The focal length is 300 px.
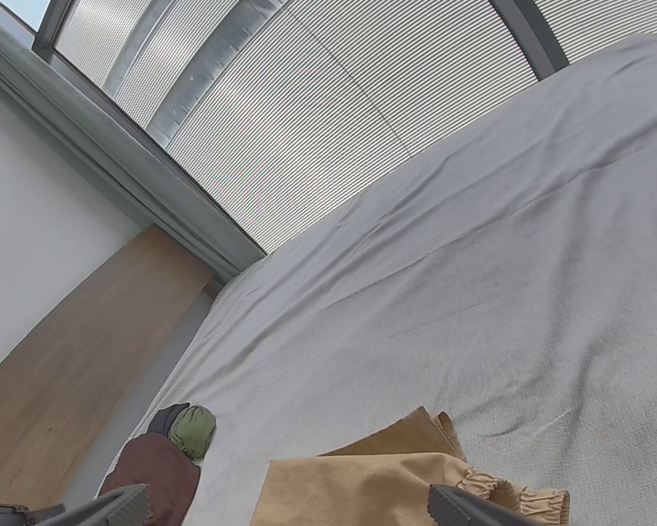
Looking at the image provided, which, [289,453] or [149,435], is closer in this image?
[289,453]

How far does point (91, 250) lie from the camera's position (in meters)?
1.087

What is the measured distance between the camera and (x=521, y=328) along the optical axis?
0.265 m

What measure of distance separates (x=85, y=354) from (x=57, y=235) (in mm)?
564

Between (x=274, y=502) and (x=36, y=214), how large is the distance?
1.444m

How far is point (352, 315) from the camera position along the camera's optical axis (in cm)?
48.3

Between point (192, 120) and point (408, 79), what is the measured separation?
2.844 ft

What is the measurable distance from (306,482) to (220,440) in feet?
0.956

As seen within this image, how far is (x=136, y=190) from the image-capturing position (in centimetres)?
122.5

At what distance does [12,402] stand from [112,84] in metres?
1.416

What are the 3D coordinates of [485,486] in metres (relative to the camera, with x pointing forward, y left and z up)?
(0.131, -0.092, -0.116)

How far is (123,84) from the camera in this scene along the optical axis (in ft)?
3.847

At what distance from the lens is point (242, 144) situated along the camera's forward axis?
1.242m

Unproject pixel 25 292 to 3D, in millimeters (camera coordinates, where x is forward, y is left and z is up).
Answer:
(775, 1070, -41)

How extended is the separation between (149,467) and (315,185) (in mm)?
1137

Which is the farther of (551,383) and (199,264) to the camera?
(199,264)

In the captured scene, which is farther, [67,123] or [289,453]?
[67,123]

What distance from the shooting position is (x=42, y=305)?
80.5 cm

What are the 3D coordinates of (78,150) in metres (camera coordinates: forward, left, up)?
(1.140, 1.126, 0.593)

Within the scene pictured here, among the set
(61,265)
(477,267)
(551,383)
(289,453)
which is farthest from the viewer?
(61,265)

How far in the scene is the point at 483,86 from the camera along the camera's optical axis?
3.307 feet

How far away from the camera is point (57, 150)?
1154 mm

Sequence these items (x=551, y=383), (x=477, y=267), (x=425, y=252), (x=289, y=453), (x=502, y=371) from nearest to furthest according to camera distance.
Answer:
(x=551, y=383) → (x=502, y=371) → (x=289, y=453) → (x=477, y=267) → (x=425, y=252)
